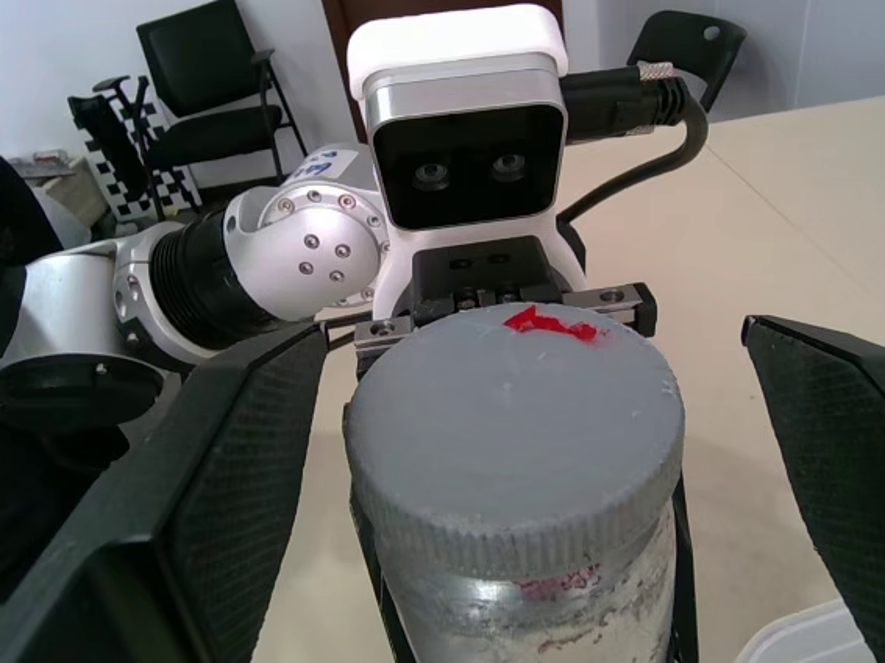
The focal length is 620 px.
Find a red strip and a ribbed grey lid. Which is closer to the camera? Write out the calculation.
Red strip: pixel (525, 320), depth: about 9.9 cm
Ribbed grey lid: pixel (511, 453), depth: about 7.9 cm
Depths: 7.9 < 9.9
Answer: ribbed grey lid
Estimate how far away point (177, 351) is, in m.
0.26
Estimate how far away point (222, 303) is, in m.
0.25
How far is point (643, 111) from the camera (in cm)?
16.1
